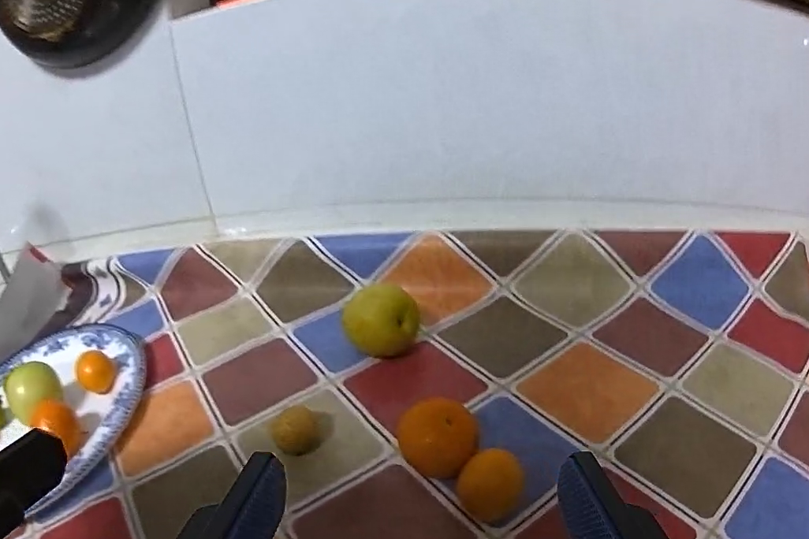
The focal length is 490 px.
Operator: Which side of the photo is the blue-patterned plate at x=106, y=415 not on, right or left?
Robot: right
Operator: If you read the photo like a line of Hebrew text, does the blue-patterned plate at x=106, y=415 come before or after the middle?
Robot: after
Operator: Scanning the photo from top to bottom, which of the small tan fruit at x=294, y=429 or the yellow-green fruit at x=382, y=315 would you reach last?
Robot: the small tan fruit
